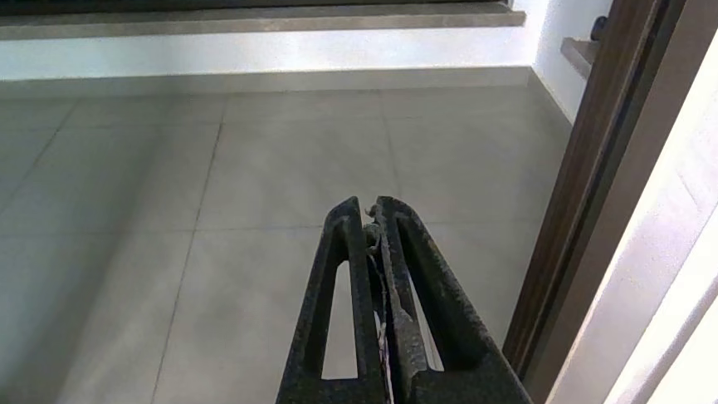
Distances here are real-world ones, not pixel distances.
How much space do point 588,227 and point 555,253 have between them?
0.07 m

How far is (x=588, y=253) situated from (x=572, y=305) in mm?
80

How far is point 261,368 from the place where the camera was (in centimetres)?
113.7

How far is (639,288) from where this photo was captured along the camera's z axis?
20.70 inches

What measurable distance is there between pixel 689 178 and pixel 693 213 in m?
0.03

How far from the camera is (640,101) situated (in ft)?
1.57

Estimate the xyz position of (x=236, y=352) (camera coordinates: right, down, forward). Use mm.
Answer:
(-278, 340, 1167)

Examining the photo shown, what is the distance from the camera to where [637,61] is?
479mm

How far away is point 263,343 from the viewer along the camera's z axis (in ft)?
3.89

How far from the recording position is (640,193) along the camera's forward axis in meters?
0.50

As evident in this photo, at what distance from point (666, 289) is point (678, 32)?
8.62 inches

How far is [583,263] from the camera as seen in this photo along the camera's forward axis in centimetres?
59.5

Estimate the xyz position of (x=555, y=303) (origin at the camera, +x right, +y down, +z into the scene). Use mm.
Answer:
(244, 128, 672)

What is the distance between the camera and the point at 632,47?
477 mm

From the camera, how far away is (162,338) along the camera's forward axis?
1.19 meters

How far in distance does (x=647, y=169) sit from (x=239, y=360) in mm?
930

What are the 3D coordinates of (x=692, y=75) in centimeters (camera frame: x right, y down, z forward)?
(25.5, -9.6, 42.6)

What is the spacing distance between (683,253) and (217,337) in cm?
98.3
